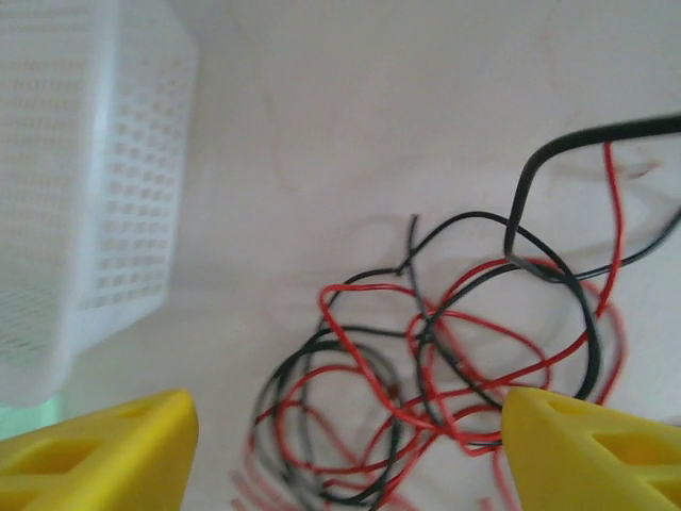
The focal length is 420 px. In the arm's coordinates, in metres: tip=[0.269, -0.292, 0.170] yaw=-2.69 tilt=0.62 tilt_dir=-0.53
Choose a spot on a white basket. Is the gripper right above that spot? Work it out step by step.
White basket: pixel (98, 73)
Going straight down, the gripper lands at: (445, 330)
Error right in the picture ≈ -0.134 m
Error up in the picture ≈ 0.123 m
Picture right, in the arm's axes = (cos(yaw), sin(yaw)) = (cos(-2.69), sin(-2.69)) = (-0.900, -0.436)
Picture up, in the arm's axes = (-sin(yaw), cos(yaw)) = (0.436, -0.900)
Move = error right * picture right + error up * picture up = -0.134 * (-0.900, -0.436) + 0.123 * (0.436, -0.900) = (0.174, -0.052) m
Goal = tip + move = (0.269, -0.292) + (0.174, -0.052) = (0.443, -0.344) m
Distance to move = sqrt(0.174^2 + (-0.052)^2) = 0.182 m
Lined up (within 0.02 m)? 0.182 >= 0.02, so no
